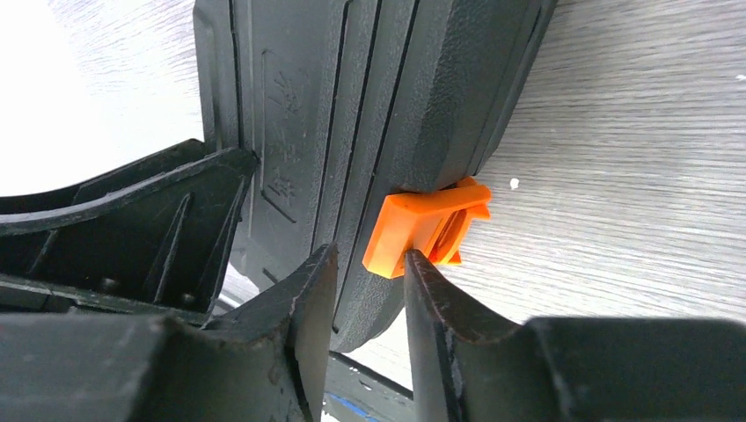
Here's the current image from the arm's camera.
How long is a straight line from the fingertips to the orange latch @ (423, 223) (metres)? No need to be exact. 0.03 m
